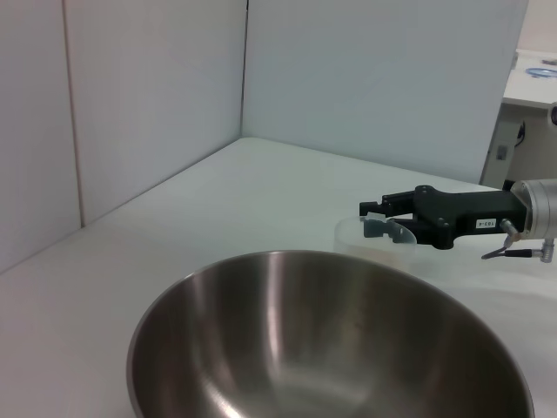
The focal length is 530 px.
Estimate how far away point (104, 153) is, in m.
0.590
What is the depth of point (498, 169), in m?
1.734
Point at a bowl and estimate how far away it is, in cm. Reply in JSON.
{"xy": [331, 347], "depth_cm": 41.3}
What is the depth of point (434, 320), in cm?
38.0
